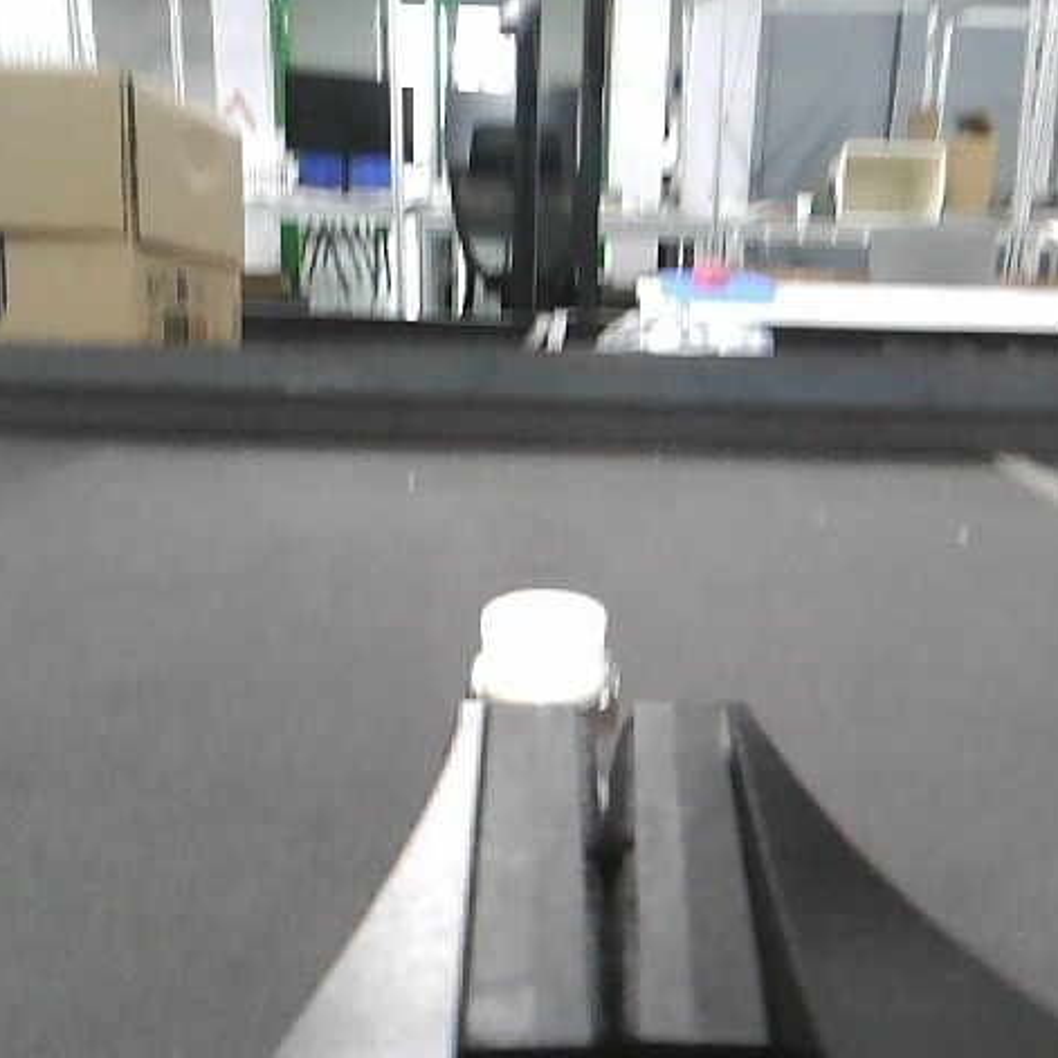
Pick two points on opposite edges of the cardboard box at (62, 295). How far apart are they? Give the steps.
Real size: about 8.6 cm
Opposite edges: (61, 341), (64, 238)
Apparent size = sqrt((64 - 61)^2 + (341 - 238)^2) = 103 px
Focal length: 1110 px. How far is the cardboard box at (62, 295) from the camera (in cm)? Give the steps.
Depth = focal length * real size / apparent size = 1110 * 8.6 / 103 = 92.7 cm
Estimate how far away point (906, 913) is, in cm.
8.6
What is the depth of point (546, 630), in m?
0.350
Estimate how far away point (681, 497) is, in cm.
78.4
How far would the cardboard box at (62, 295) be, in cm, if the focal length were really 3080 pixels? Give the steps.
Depth = focal length * real size / apparent size = 3080 * 8.6 / 103 = 257.2 cm
